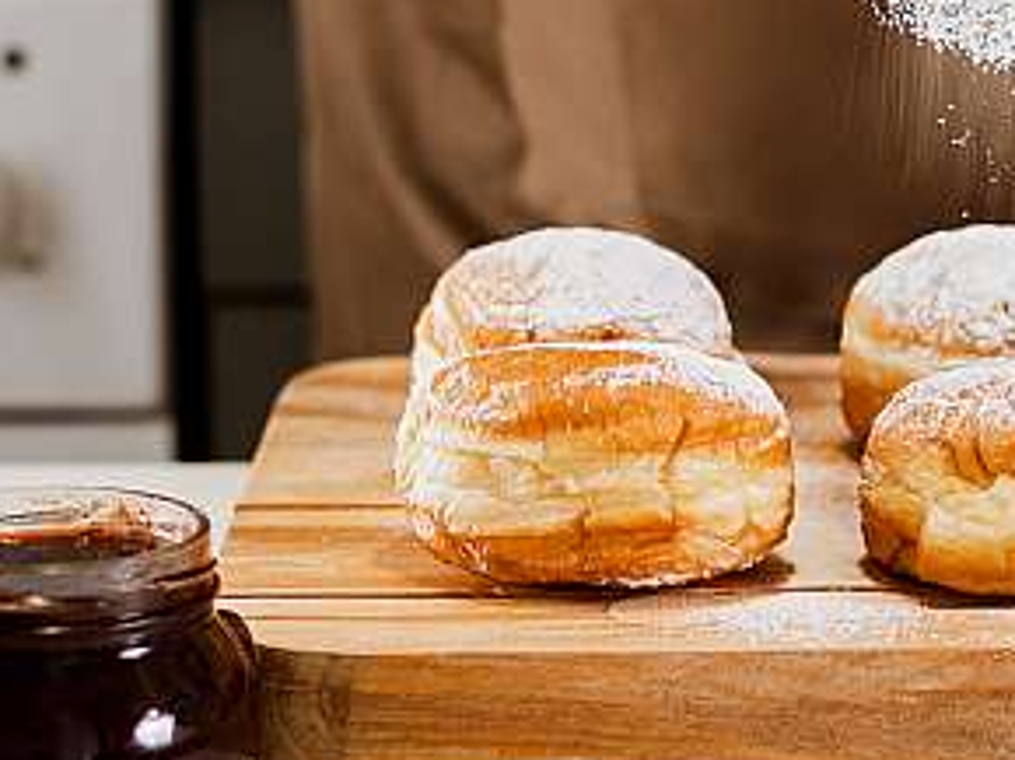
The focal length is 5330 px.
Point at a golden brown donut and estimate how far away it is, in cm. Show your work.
Pixel: (600, 464)
Edges: (400, 464), (789, 467)
Apparent span = √((789 - 400)² + (467 - 464)²) = 389 px
Real span ≈ 9.4 cm
Depth = focal length × real span / apparent span = 5330 × 9.4 / 389 = 128.8 cm
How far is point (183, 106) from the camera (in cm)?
190.7
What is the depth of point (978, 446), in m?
1.30
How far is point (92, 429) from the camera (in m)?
1.89
